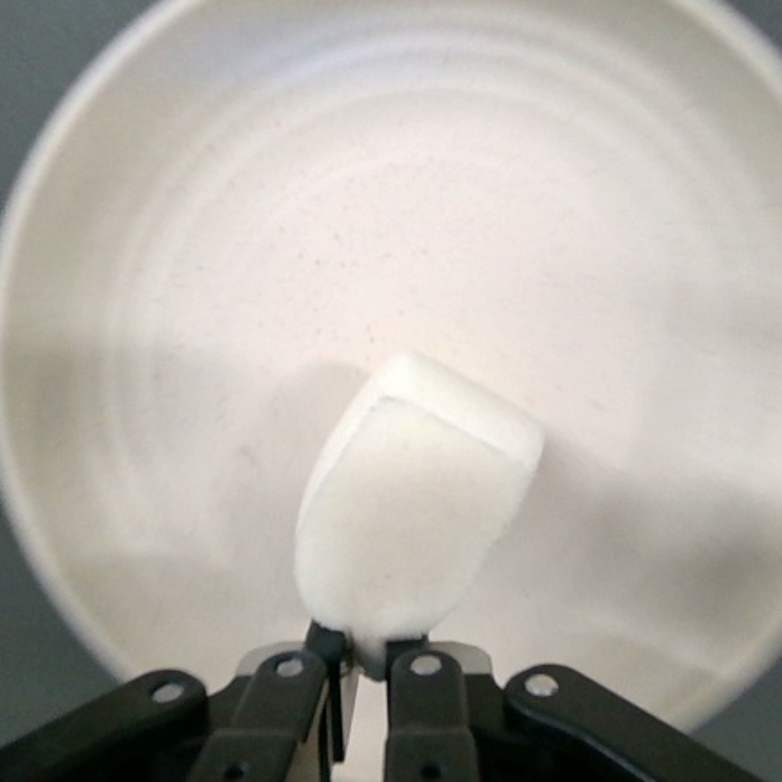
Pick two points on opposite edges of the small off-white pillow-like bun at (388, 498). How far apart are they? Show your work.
True size ≈ 3.8 cm
Endpoints: (321, 455), (484, 561)
Apparent size = √((484 - 321)² + (561 - 455)²) = 194 px
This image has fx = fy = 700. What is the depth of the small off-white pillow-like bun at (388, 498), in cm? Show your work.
Distance = focal length · true size / apparent size = 700 · 3.8 / 194 = 13.7 cm
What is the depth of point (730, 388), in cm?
17.8
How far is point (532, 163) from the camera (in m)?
0.169
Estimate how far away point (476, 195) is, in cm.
17.0
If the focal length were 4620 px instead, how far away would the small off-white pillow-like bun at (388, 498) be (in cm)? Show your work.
Distance = focal length · true size / apparent size = 4620 · 3.8 / 194 = 90.5 cm
